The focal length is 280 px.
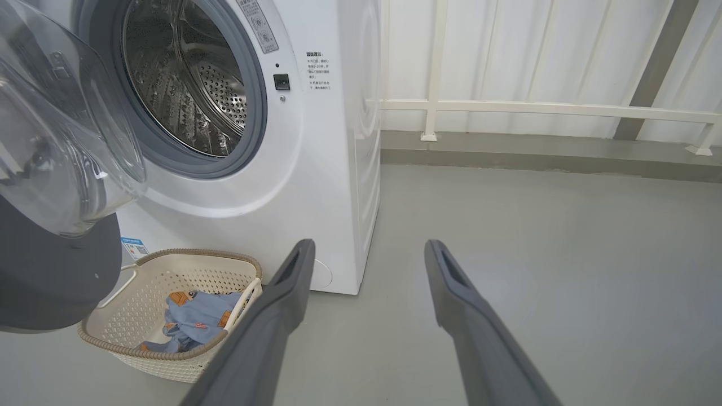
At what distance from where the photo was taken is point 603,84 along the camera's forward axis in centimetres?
101.4

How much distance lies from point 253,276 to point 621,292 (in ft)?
2.585

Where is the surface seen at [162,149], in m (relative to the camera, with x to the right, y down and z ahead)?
(-0.365, -0.098, 0.518)

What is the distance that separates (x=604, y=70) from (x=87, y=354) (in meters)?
1.710

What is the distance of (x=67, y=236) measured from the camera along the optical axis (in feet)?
1.020

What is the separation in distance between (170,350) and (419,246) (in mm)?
576

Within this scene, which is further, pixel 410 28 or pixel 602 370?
pixel 410 28

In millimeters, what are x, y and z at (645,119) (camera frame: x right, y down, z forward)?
(1169, -337, 1089)

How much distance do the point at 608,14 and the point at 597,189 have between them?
0.584 meters

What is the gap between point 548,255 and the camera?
69.8 cm

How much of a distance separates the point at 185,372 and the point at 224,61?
2.111ft

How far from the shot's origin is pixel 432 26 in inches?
40.53

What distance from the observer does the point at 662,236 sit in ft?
2.383

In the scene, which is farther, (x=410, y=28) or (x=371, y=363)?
(x=410, y=28)

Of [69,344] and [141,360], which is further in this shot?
[69,344]

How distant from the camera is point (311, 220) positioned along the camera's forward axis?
0.505 metres

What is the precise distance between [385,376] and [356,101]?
0.465 metres

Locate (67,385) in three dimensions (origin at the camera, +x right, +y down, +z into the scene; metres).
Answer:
(-0.537, 0.340, 0.483)

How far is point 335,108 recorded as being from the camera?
0.384 m

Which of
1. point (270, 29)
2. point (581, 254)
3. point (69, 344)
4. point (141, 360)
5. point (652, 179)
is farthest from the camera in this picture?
point (652, 179)

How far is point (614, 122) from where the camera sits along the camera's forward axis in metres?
1.145

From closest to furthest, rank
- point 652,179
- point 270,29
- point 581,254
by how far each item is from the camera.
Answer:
point 270,29
point 581,254
point 652,179

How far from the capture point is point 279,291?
7.8 centimetres
